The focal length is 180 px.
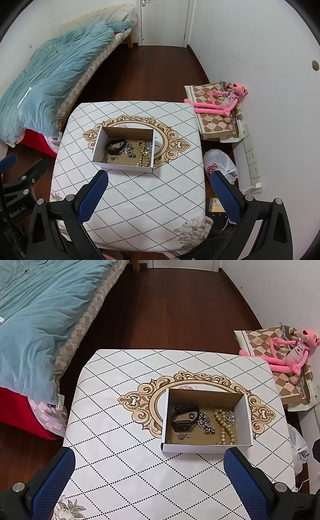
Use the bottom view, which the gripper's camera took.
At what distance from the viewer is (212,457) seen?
374mm

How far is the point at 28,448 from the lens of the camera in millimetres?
783

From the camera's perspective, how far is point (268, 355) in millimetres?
850

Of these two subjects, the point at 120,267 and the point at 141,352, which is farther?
the point at 120,267

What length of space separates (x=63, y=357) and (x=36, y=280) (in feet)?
2.164

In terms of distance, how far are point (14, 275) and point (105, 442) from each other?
1770 mm

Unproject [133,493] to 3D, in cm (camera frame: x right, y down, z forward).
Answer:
(-5.0, 21.2, 33.0)

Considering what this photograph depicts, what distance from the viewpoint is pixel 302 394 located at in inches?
28.47

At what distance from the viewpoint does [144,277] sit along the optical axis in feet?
6.071

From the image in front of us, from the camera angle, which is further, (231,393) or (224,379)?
(224,379)

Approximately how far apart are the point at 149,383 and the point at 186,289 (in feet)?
5.186

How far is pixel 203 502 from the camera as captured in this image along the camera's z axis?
0.321 meters

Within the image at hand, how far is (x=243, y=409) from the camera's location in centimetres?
37.9

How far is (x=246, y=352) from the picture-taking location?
87.1 cm

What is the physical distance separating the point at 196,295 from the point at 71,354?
1.444 m

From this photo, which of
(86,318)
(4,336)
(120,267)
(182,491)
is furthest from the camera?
(120,267)

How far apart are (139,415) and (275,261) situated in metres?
1.331

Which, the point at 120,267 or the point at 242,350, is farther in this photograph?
the point at 120,267

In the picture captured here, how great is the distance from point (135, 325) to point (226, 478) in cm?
122.5

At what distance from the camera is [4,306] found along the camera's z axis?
61.3 cm

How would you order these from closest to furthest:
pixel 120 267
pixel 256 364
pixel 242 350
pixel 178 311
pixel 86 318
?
pixel 256 364, pixel 86 318, pixel 242 350, pixel 120 267, pixel 178 311

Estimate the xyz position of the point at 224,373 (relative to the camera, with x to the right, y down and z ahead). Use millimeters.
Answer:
(183, -48, 501)

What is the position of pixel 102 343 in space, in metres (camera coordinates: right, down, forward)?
(-0.397, -0.324, 1.202)
